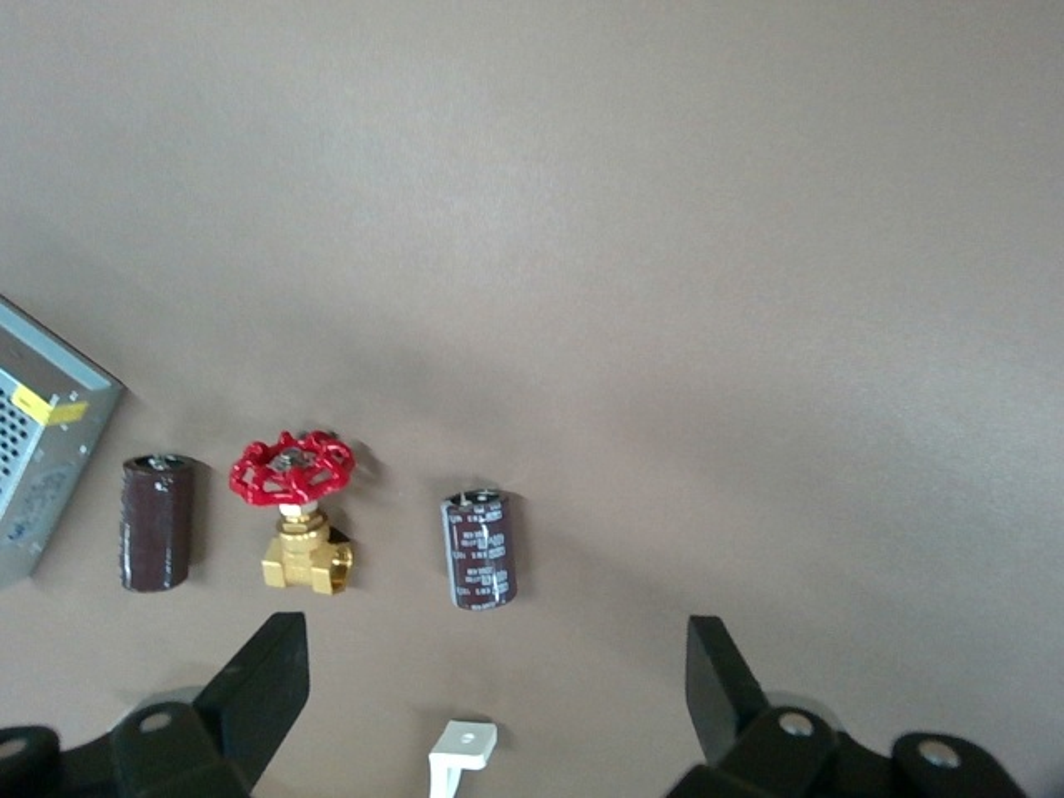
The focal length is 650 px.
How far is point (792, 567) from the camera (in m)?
0.281
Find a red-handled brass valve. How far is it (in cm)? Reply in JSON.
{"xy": [300, 514], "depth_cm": 28.6}
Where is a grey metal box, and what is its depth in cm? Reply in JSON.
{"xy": [42, 441], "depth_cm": 29.3}
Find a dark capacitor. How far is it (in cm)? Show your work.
Pixel: (477, 547)
Edge pixels: (446, 553), (510, 547)
Size in the image = sqrt((510 - 446)^2 + (553 - 547)^2) = 64 px
Actual size ≈ 2.8 cm
Depth = focal length * actual size / size in the image = 650 * 2.8 / 64 = 28.4 cm
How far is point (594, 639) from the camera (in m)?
0.301
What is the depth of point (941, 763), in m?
0.093
